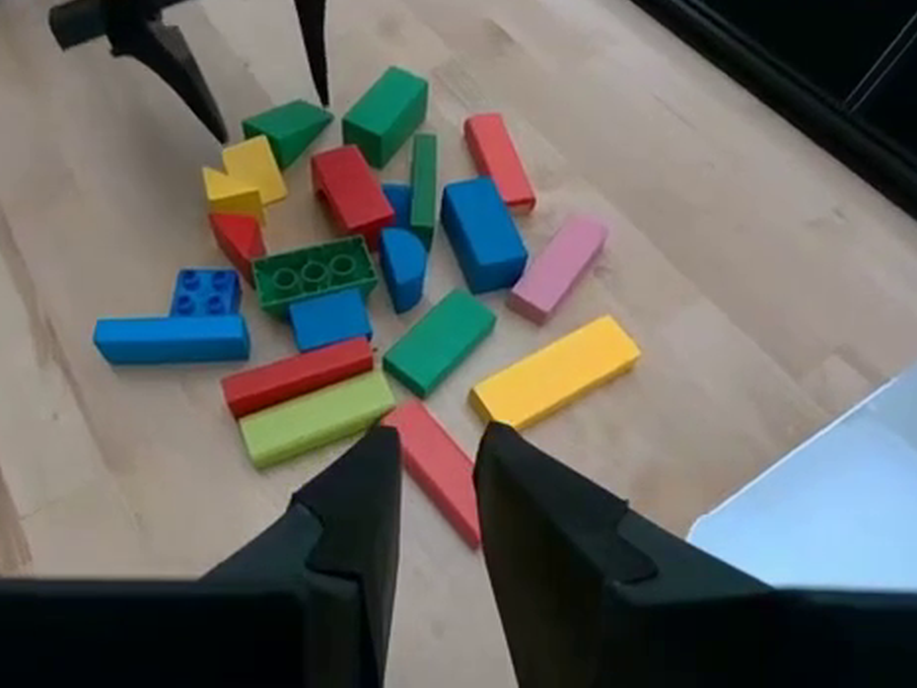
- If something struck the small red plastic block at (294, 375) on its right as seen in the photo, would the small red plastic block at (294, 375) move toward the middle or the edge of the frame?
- the edge
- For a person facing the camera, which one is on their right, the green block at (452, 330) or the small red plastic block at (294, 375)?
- the small red plastic block
